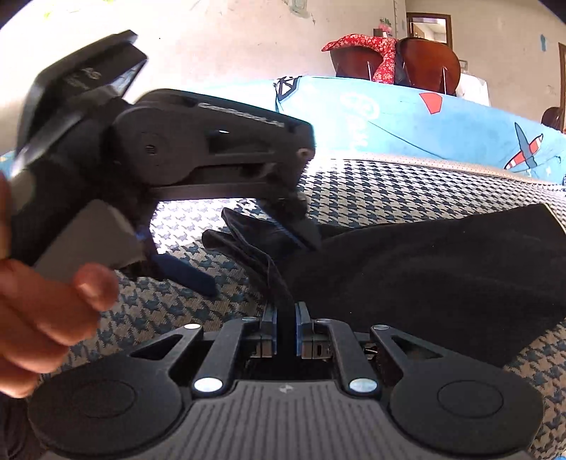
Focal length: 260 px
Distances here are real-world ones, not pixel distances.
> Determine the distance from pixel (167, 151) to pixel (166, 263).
Somewhere around 10.1cm.
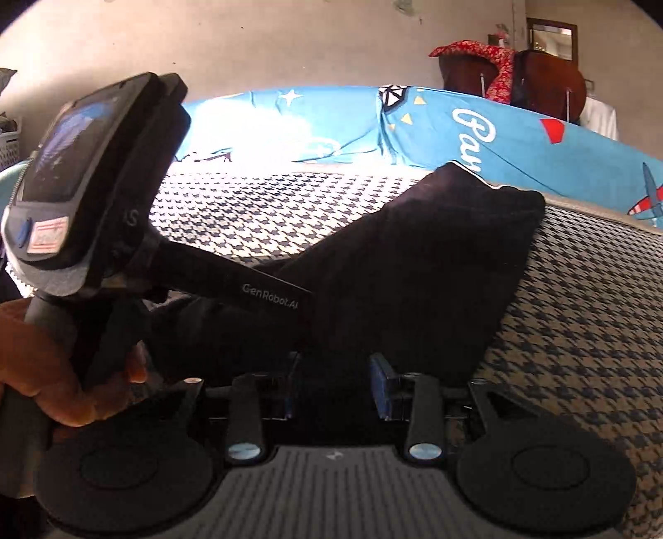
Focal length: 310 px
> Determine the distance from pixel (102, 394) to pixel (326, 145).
Somewhere around 54.9cm.
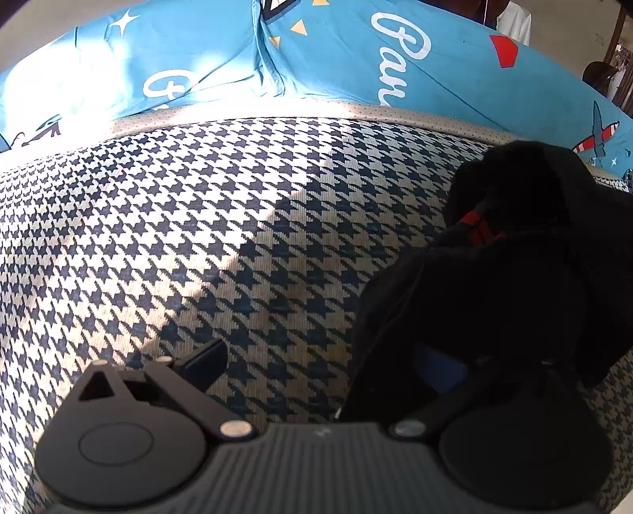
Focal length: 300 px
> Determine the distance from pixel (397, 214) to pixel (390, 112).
Somewhere around 17.2cm.
